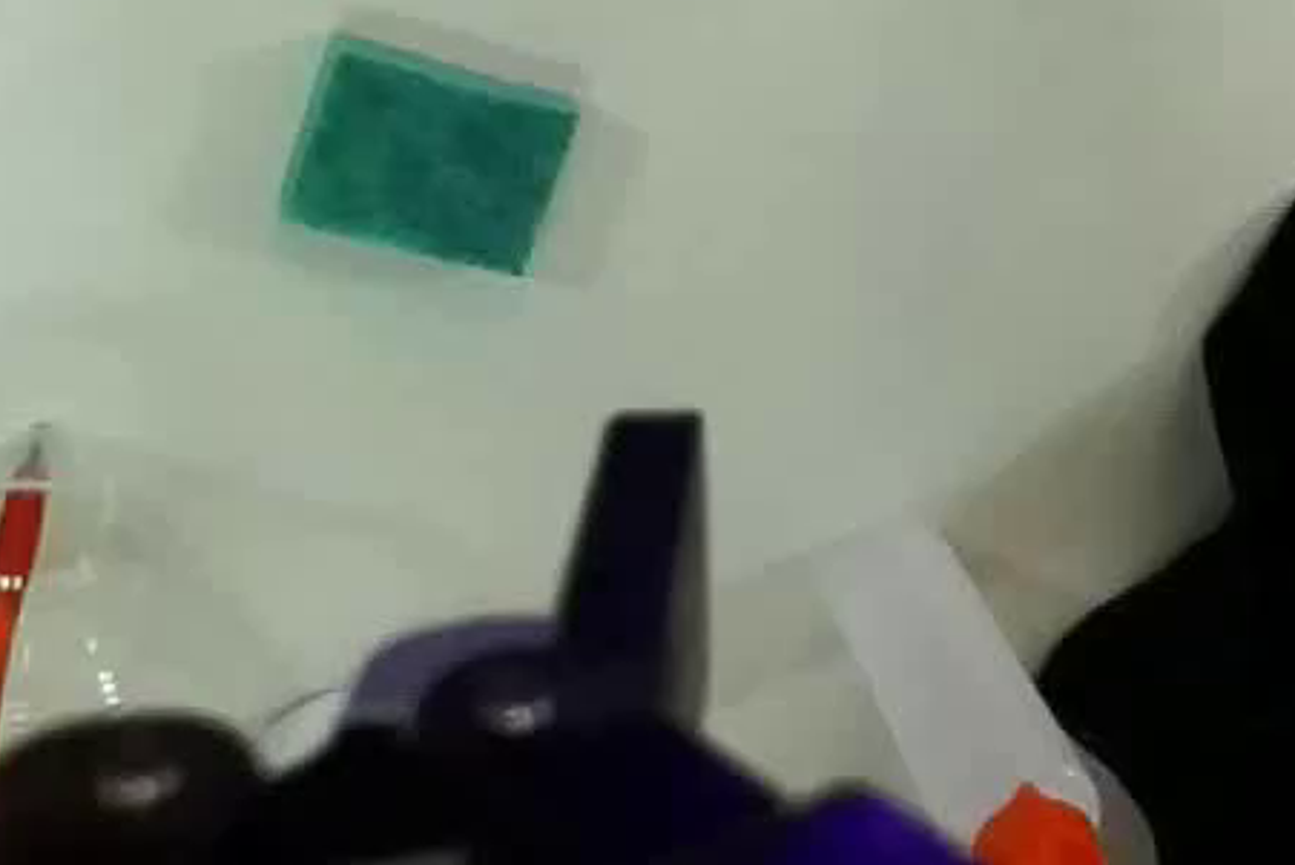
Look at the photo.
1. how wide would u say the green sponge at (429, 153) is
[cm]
about 8.3 centimeters
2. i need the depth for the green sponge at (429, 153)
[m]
about 0.675 meters
